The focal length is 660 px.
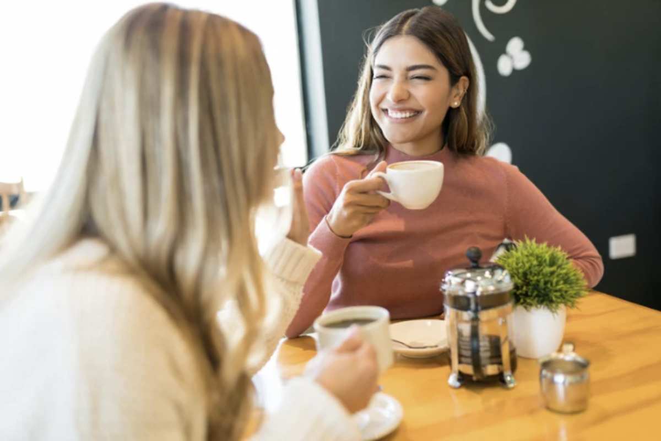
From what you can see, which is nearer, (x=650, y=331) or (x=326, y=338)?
(x=326, y=338)

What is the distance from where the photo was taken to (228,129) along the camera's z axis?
79cm

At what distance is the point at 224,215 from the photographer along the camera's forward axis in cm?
80

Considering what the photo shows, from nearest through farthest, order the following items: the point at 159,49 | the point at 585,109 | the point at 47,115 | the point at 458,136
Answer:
the point at 159,49 → the point at 458,136 → the point at 47,115 → the point at 585,109

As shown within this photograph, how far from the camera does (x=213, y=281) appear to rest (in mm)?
787

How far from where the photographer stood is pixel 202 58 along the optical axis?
0.78 meters

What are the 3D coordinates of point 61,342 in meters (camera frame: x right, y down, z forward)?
(-0.27, 0.12, 0.67)

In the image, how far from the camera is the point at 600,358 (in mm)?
1215

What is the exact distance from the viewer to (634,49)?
10.5 feet

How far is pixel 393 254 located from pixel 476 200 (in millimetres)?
278

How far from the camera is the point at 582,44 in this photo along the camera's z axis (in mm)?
3064

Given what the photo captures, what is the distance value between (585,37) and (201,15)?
269cm

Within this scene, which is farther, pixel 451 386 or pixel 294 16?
pixel 294 16

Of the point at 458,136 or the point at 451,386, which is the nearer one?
the point at 451,386

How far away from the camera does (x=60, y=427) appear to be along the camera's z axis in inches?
26.5

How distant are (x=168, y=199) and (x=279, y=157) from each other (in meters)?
0.32

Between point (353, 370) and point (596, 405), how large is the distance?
1.48ft

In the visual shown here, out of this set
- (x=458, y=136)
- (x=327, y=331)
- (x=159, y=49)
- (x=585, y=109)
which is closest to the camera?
(x=159, y=49)

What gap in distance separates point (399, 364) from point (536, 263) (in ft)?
1.05

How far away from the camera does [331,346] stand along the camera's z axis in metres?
0.91

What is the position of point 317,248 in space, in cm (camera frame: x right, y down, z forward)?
(-3, 6, 151)

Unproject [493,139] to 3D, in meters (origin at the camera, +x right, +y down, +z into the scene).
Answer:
(0.72, -0.36, 2.94)

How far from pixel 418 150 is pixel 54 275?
3.98 ft
